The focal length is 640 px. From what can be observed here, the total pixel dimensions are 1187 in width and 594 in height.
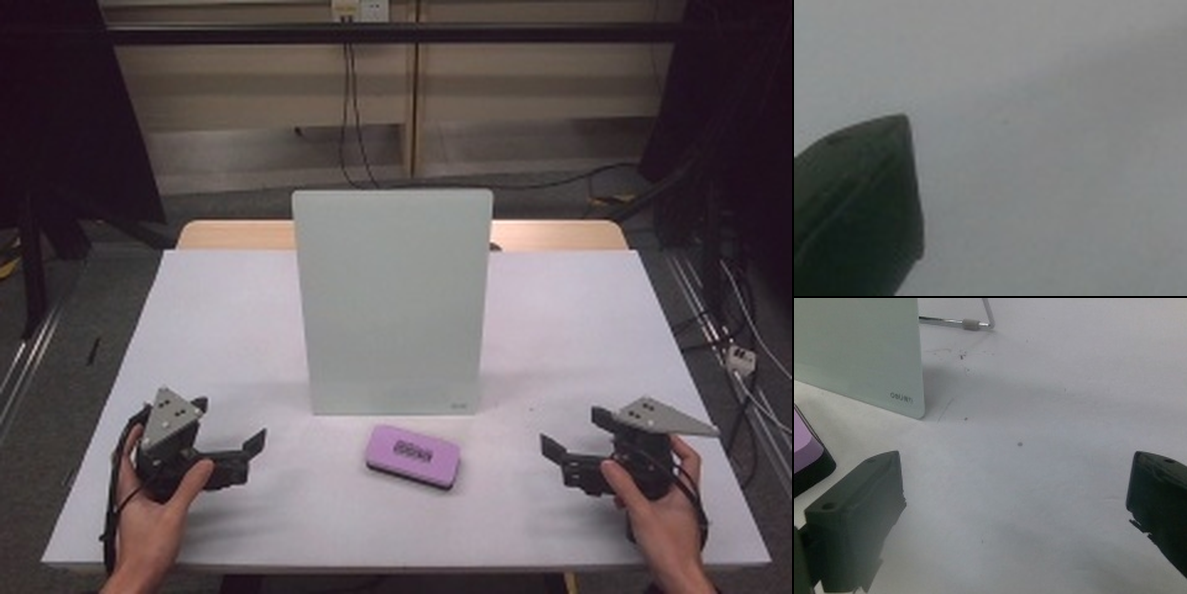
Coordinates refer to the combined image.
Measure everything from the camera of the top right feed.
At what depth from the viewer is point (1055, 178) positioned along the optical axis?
0.171 metres

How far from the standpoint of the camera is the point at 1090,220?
0.162 m

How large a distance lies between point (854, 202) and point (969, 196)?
0.094 m

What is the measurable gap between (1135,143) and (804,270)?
4.67 inches

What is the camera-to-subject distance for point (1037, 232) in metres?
0.162

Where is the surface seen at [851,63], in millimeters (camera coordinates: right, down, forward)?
(-41, -26, 210)

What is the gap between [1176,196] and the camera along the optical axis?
0.161 metres

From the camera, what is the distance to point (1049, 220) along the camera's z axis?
0.164 meters

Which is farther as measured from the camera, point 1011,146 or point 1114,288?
point 1011,146

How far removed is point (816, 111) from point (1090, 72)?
0.261 ft

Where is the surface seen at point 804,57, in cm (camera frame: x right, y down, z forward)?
(-5.6, -2.8, 21.5)

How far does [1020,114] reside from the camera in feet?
0.614

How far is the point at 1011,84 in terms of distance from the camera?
0.195 m

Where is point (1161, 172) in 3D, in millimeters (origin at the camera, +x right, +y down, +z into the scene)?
(45, 7, 167)

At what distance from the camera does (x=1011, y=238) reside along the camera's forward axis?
0.163 metres

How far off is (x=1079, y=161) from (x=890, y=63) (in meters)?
0.070

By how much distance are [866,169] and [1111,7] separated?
0.148 m

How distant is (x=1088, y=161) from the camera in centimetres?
17.3

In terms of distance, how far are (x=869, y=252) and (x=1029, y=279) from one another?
7.8cm
